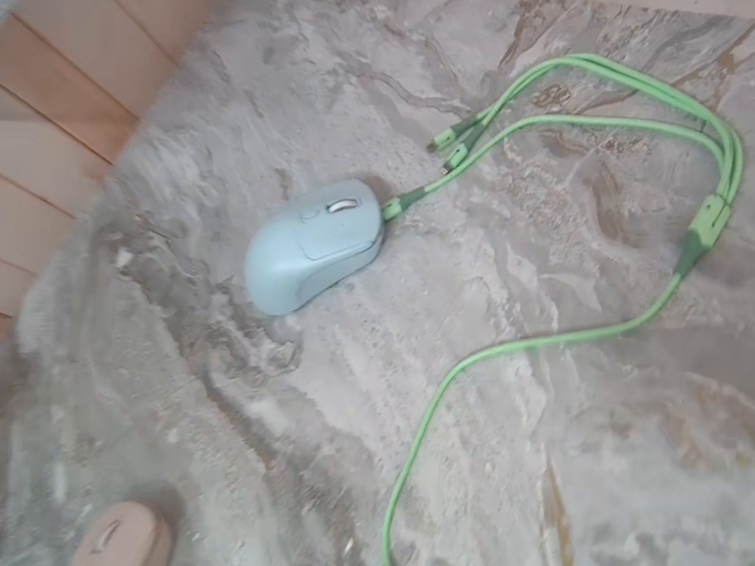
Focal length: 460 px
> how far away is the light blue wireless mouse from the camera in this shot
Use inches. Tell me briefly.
Estimated at 11.1 inches.
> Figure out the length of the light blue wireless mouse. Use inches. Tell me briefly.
Around 4.0 inches long.
